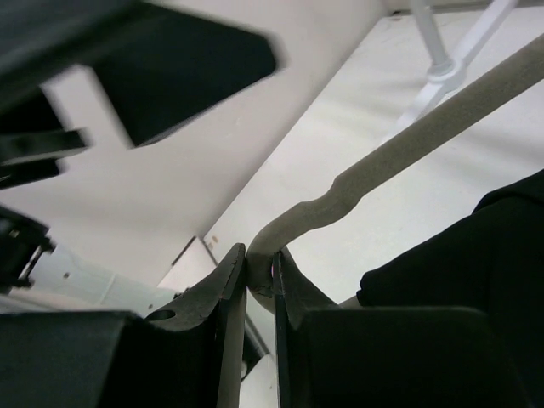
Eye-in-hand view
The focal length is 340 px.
Please determine whether the surface at (82, 274) is closer to the camera than the surface at (189, 365). Answer yes or no. No.
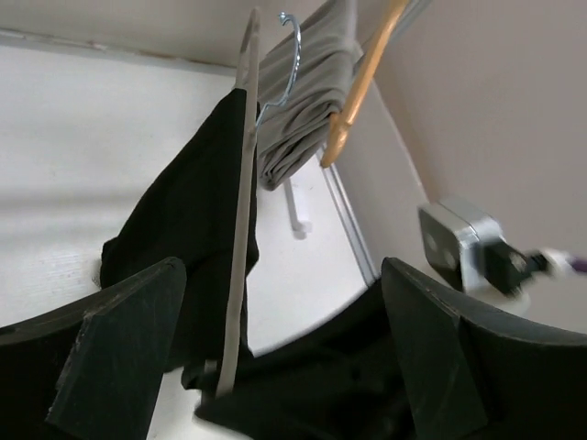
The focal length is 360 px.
Please determine whether the surface at (508, 349) is closer to the camera than the surface at (175, 38). Answer yes or no. Yes.
